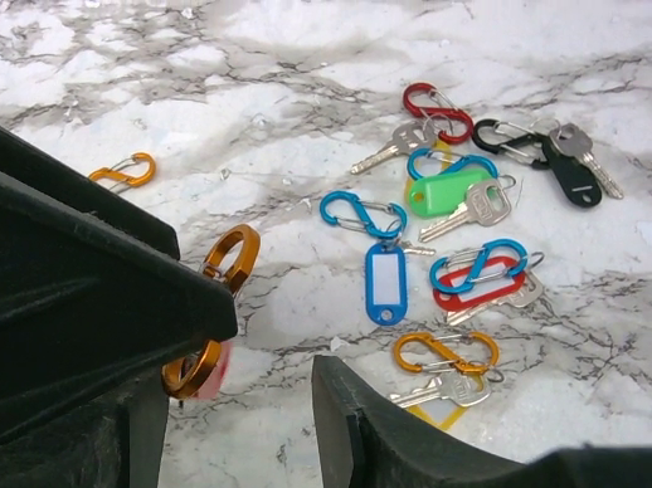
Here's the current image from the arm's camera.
Query: Is the silver key near (569, 138) neither right of the centre nor in the exact middle of the photo?
Result: No
Query: To keep a tool well away from the red tag near (489, 289), on which side of the blue key tag near (384, 264) should it wait, left or right in the image?
Result: Left
Query: Seen by the camera, which item is not farther left, the blue key tag near (384, 264) or the red tag near (489, 289)?
Result: The red tag
Query: Measuring x from the photo's centre, increasing to the left, is the green tag near (434, 195)'s horizontal error positive or negative?
Result: Negative
